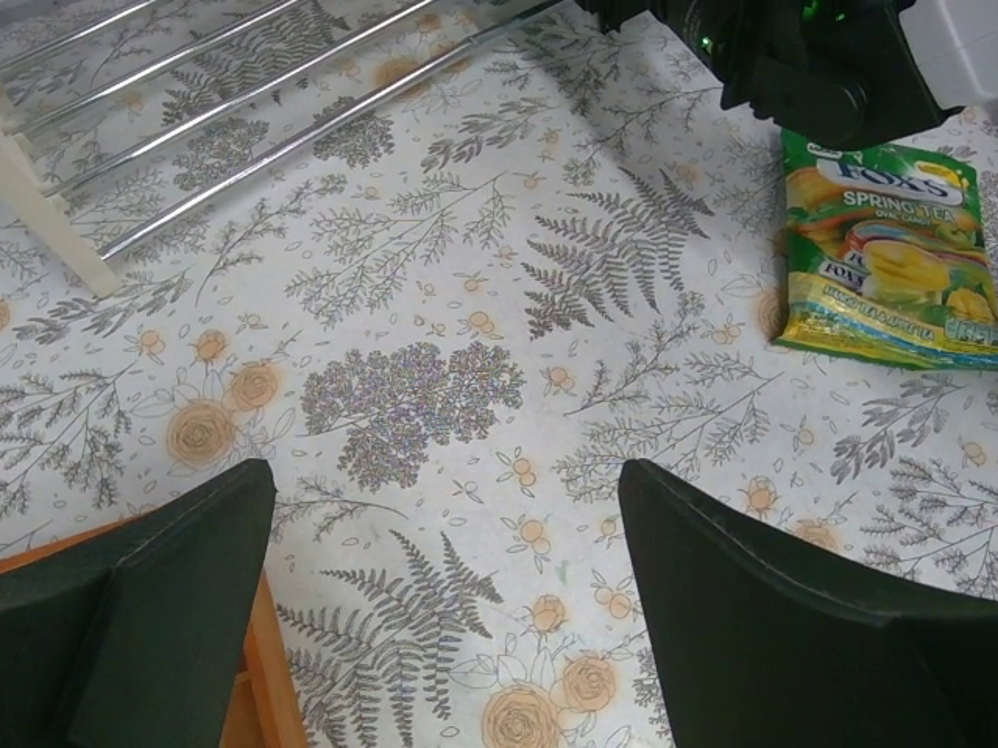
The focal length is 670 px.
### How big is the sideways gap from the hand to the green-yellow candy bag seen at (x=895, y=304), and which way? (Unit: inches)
My estimate is 10.2 in right.

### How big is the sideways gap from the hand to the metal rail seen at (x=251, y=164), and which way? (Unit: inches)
My estimate is 5.1 in left.

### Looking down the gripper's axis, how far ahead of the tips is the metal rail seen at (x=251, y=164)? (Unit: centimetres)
29.5 cm along the approach axis.

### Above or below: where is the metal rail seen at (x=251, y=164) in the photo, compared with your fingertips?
In the photo, the metal rail seen at (x=251, y=164) is above the fingertips.

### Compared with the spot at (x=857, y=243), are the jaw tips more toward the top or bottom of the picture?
The jaw tips are closer to the bottom edge than the spot at (x=857, y=243).

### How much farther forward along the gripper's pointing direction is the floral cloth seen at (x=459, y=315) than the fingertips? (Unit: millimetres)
217 mm from the fingertips.

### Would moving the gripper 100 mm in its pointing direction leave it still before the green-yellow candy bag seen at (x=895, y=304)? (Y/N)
Y

